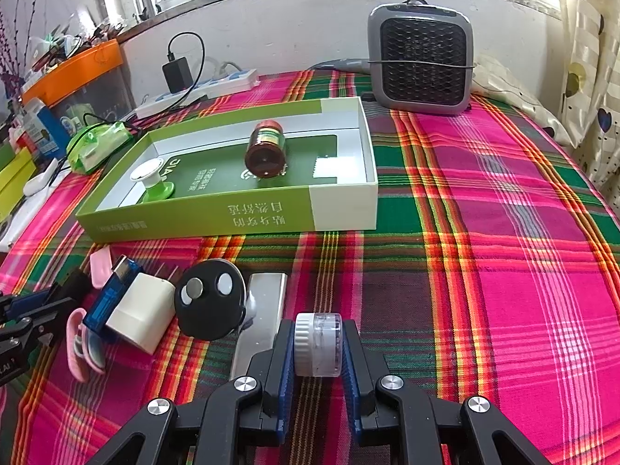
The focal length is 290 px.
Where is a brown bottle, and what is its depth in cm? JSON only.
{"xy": [264, 155], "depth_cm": 20.4}
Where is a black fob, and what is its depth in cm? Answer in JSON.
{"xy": [209, 300], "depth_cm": 13.3}
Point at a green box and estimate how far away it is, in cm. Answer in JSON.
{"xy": [232, 219], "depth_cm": 17.3}
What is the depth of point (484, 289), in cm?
13.6
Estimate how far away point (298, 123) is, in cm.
26.1
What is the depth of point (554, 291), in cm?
12.5
